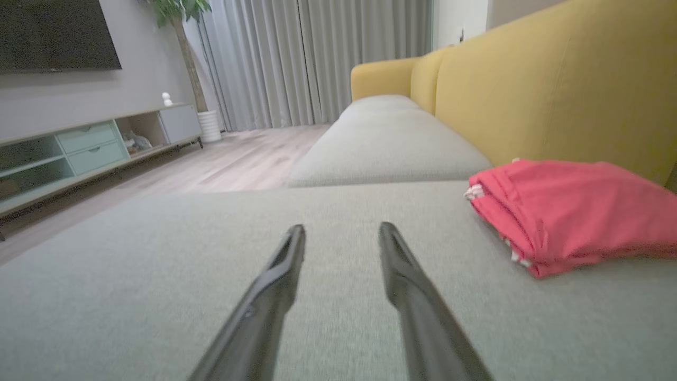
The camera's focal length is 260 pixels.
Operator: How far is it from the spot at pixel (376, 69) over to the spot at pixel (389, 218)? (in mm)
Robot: roughly 2623 mm
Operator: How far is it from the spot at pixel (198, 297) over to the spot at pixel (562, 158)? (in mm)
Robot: roughly 674 mm
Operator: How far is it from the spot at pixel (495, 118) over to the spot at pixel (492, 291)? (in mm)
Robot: roughly 630 mm
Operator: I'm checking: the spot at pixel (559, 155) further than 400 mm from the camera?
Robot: yes
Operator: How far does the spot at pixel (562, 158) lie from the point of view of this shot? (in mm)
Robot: roughly 517 mm
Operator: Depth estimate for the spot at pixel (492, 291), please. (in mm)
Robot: roughly 222 mm
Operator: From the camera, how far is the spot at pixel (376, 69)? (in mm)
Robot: roughly 2536 mm
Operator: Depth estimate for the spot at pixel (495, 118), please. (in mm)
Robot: roughly 686 mm
